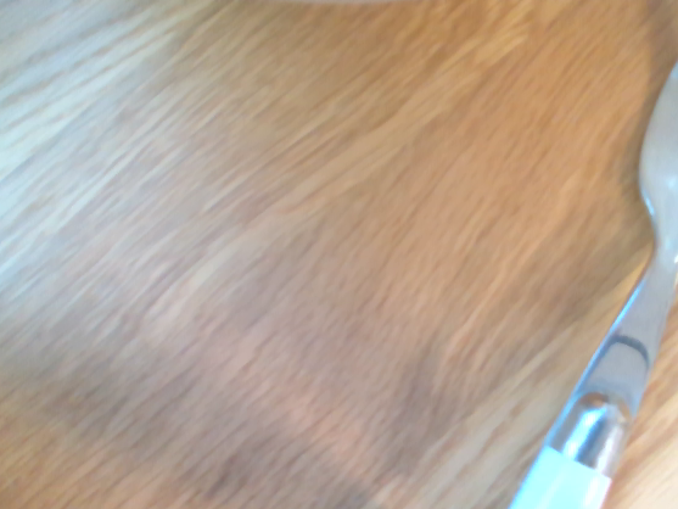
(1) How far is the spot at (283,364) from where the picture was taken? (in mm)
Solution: ~147mm
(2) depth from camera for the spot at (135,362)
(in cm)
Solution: ~14.7cm
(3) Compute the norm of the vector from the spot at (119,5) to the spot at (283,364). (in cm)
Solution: ~8.3cm
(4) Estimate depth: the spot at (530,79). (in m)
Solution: ~0.152m
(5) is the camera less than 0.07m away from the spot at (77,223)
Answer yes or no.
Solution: no
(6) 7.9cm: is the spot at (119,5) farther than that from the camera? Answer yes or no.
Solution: yes
